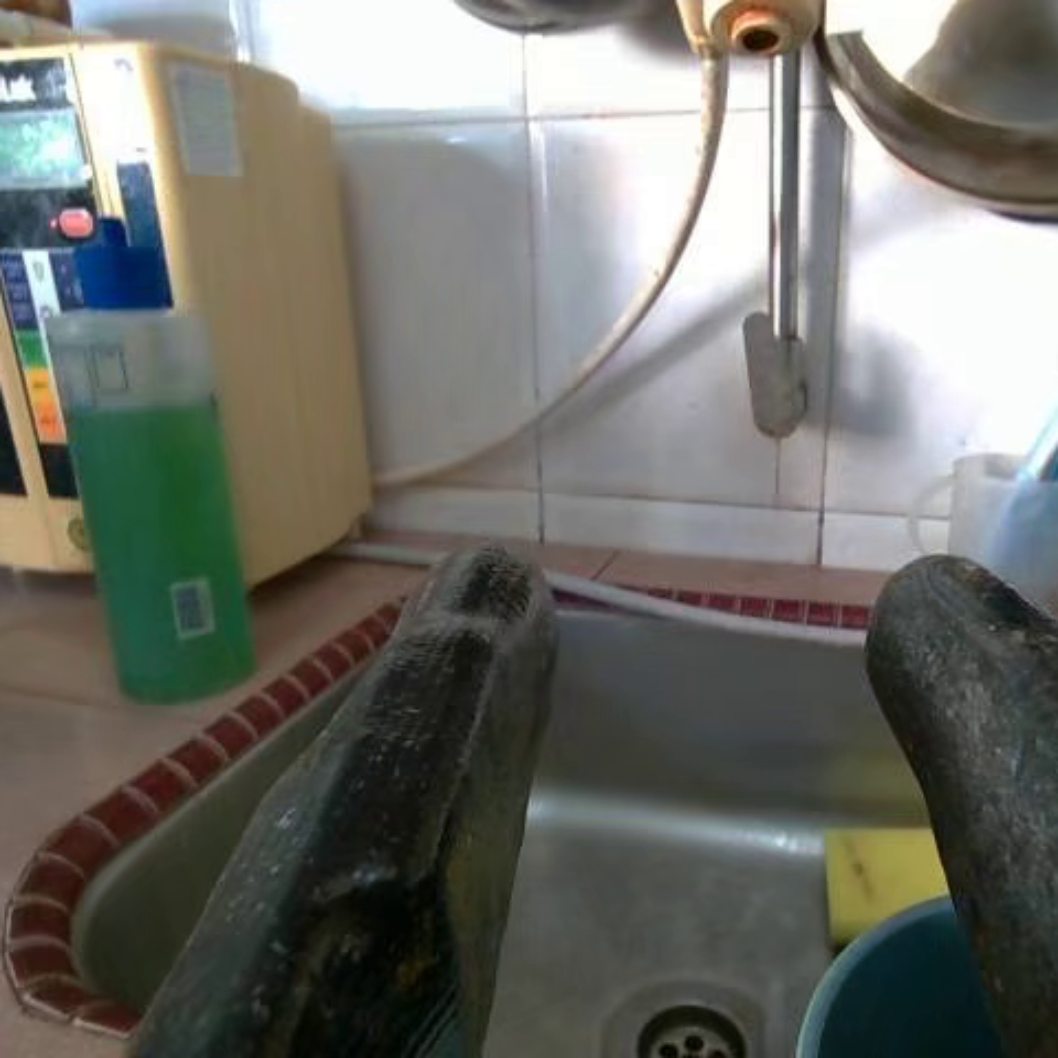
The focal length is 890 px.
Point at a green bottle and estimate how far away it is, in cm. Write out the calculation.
Location: (131, 358)
Opposite edges: (104, 231), (200, 695)
Size in pixels = √((200 − 104)² + (695 − 231)²) = 474 px
Physical size ≈ 20.5 cm
Depth = focal length × physical size ÷ size in pixels = 890 × 20.5 ÷ 474 = 38.5 cm
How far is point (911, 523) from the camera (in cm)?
55.5
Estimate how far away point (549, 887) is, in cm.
52.2
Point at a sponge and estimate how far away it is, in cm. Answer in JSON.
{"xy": [880, 871], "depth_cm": 48.1}
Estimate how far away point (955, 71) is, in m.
0.420
